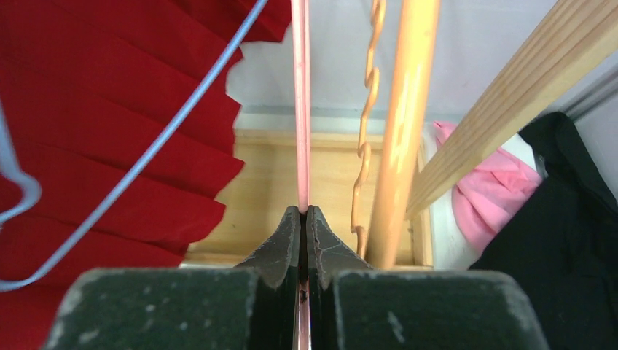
more remote of point 245,120 and point 597,320: Point 245,120.
viewer distance to point 589,329: 45.5 cm.
point 245,83 camera range: 59.1 cm.
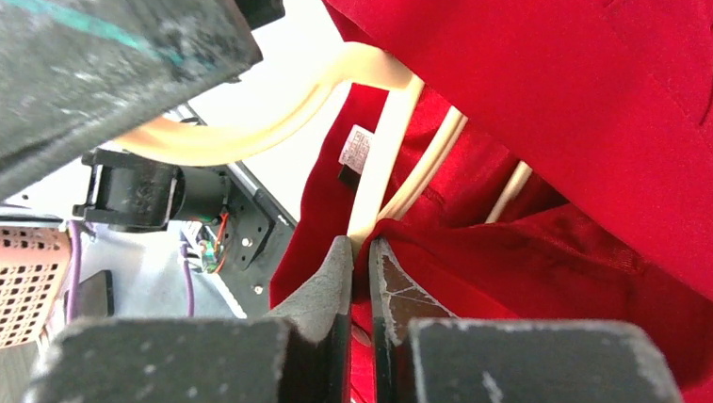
more remote of point 224,190 and point 285,310: Point 224,190.
viewer distance to point 117,314: 62.7 cm.
point 486,22 camera range: 11.0 cm.
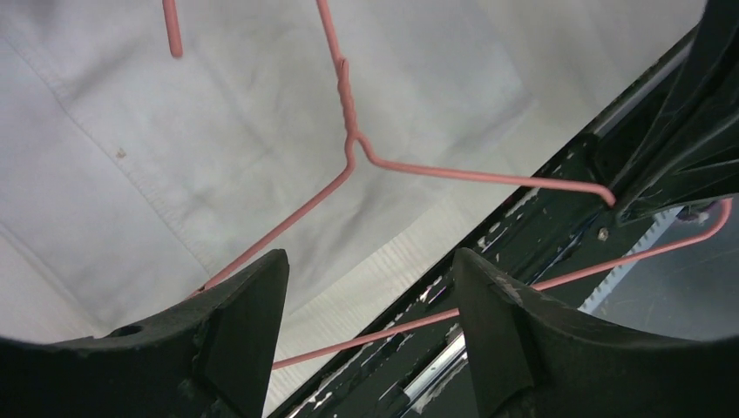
more remote of point 301,124 and point 519,271: Point 519,271.
viewer distance to point 365,123: 27.6 cm.
point 493,70 camera range: 31.0 cm.
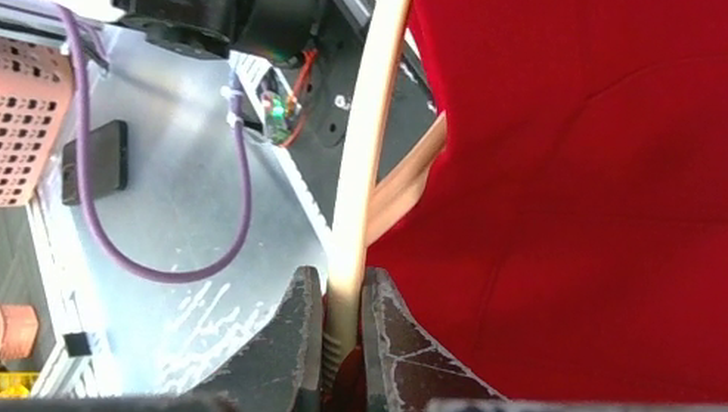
more remote of point 47,160 and point 205,163: Point 47,160.
viewer distance to point 136,281: 63.6 cm.
point 408,176 camera range: 15.2 cm.
